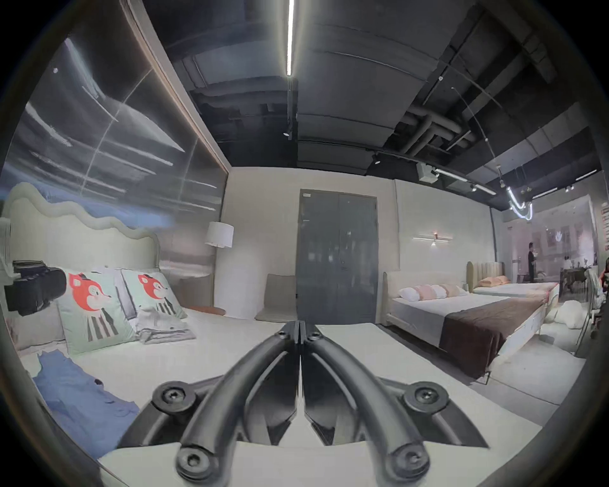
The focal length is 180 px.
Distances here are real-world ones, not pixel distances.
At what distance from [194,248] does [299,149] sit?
2.179 meters

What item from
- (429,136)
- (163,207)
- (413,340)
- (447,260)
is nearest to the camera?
(163,207)

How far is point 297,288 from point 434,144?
4.322 metres

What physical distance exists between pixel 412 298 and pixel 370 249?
110.0cm

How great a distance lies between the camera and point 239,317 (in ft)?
8.903

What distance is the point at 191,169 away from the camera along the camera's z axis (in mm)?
1902

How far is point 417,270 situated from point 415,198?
145.2 centimetres

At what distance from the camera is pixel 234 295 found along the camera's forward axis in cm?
277.6

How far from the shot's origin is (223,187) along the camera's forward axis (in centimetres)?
299.2

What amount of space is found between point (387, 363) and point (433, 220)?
3.547 m

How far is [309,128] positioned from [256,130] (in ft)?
5.810

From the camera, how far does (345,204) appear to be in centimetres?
310.8

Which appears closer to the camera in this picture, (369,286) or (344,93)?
(344,93)

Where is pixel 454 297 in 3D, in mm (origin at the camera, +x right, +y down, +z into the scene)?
(2425, 863, 2178)

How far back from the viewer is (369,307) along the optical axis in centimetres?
288.0

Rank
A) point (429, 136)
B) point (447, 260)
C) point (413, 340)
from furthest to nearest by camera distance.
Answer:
point (447, 260) → point (429, 136) → point (413, 340)

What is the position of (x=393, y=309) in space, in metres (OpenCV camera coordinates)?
(1.404, 1.032, 2.512)

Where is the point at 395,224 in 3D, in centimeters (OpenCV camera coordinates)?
(170.9, -38.6, 309.9)

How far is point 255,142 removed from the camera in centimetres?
322.9

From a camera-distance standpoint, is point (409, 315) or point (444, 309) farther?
point (409, 315)

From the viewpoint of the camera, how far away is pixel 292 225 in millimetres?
3014

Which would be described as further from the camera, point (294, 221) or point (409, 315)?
point (294, 221)

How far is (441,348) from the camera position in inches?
50.12
